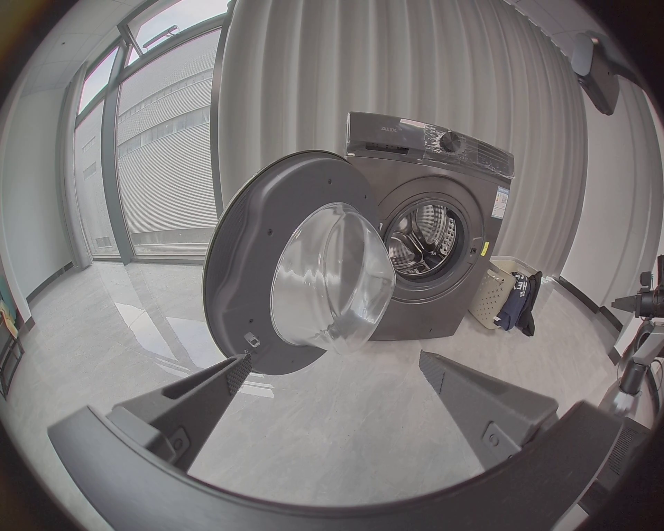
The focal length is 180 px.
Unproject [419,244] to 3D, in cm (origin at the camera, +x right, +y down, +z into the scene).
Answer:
(43.6, -10.5, 84.1)

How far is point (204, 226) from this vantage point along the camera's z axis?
122.1cm

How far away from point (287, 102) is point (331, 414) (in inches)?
55.14

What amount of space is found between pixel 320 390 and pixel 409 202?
69.4 centimetres

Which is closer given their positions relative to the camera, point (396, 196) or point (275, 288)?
point (275, 288)

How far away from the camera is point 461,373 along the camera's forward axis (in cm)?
6.1

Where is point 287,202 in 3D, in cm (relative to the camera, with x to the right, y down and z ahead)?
(-5.6, -8.0, 21.9)

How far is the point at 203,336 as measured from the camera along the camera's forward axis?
721 mm

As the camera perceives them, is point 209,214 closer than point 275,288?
No

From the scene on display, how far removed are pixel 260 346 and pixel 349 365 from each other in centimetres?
52.3

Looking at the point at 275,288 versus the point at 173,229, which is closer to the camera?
the point at 275,288

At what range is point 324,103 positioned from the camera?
2.459 ft

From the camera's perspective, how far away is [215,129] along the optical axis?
0.826 meters

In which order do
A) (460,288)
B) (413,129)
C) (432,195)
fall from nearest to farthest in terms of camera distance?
(413,129) → (432,195) → (460,288)

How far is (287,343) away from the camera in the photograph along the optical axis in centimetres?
30.4

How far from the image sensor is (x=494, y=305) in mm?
745

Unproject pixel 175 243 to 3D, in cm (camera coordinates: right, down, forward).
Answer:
(-141.9, -19.5, 131.7)

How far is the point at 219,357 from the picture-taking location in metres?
0.638

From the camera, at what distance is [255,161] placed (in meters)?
0.879

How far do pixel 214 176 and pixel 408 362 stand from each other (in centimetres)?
149.2

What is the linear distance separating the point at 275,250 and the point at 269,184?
8.3cm

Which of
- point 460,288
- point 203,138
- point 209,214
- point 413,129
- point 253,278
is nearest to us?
point 253,278

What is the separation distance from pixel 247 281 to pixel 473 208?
0.673 m
